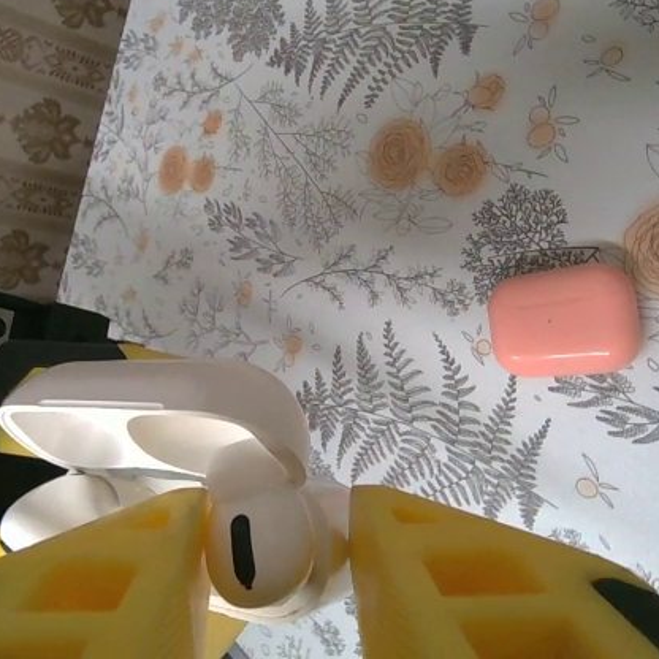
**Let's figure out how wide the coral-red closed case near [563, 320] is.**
Approx. 5.8 centimeters

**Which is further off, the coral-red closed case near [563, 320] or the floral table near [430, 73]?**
The floral table

